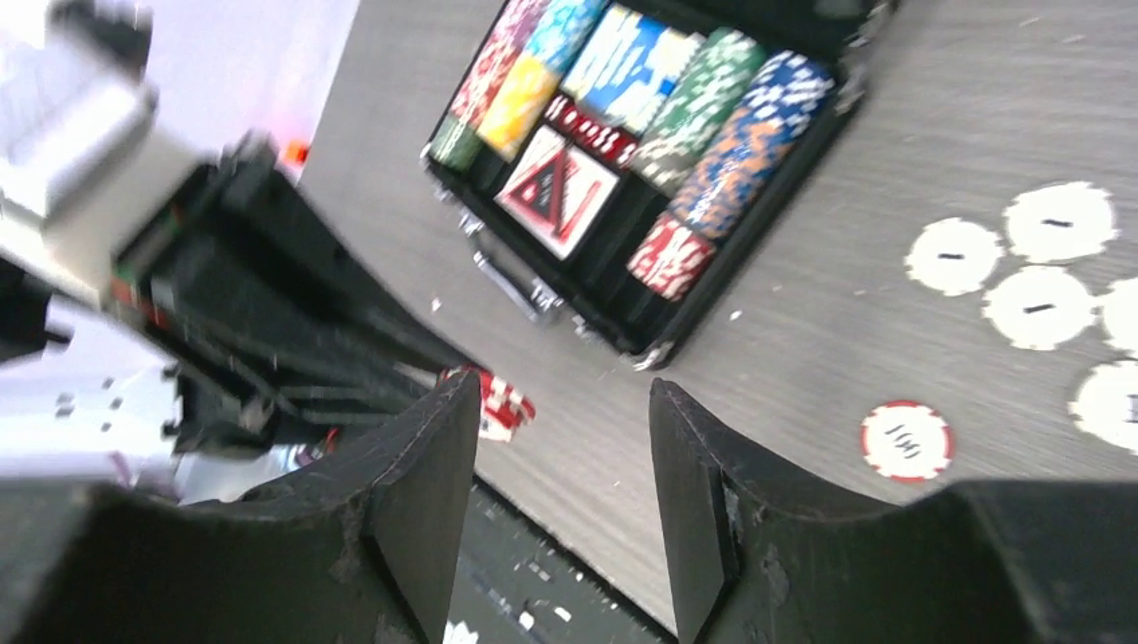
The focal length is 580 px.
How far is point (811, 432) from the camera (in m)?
0.32
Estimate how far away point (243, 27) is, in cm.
65.6
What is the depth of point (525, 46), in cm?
43.0
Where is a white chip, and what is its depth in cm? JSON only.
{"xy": [1040, 307], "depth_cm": 26.3}
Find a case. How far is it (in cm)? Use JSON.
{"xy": [642, 322], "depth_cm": 37.0}
